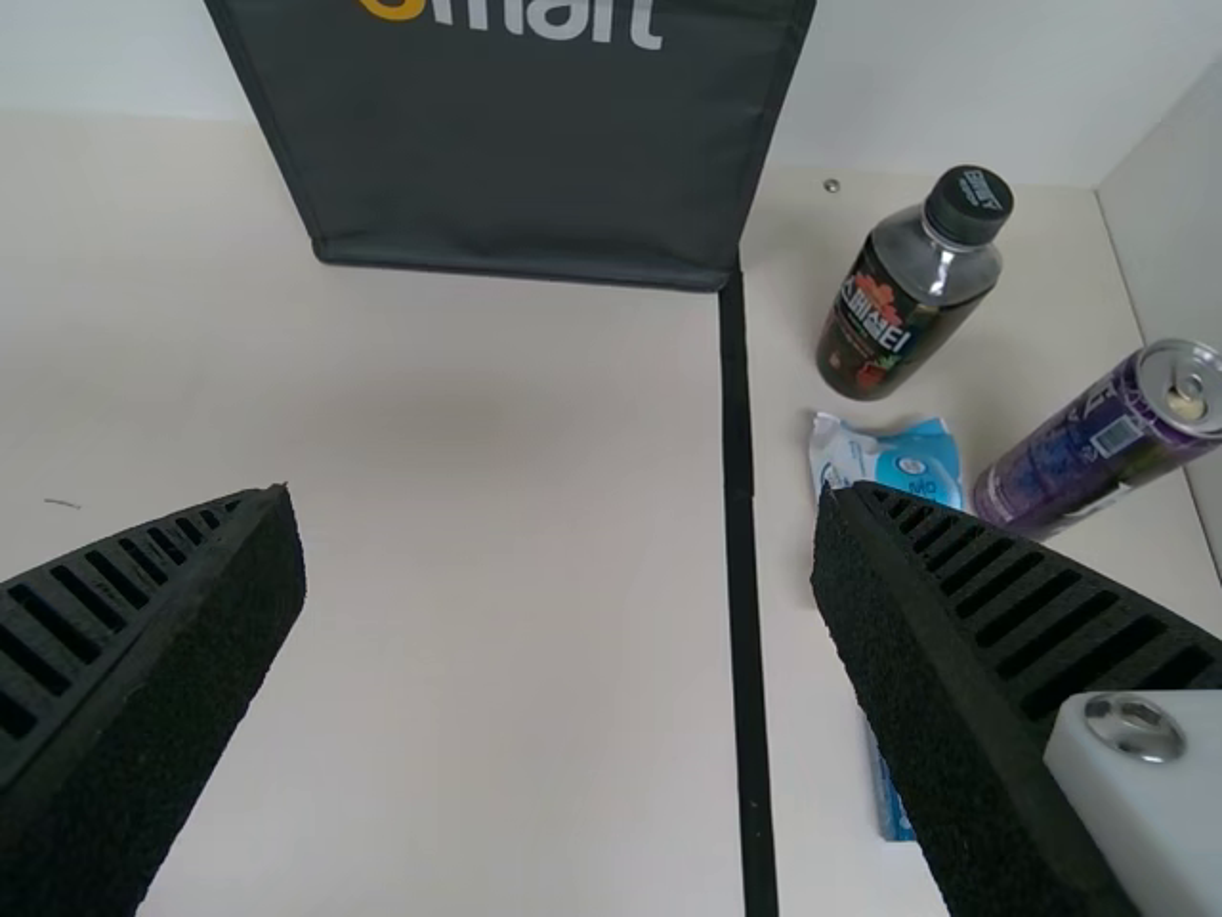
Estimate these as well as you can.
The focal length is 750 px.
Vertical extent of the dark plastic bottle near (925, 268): 16.0 cm
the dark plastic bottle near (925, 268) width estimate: 7.1 cm
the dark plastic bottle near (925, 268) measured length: 16.0 cm
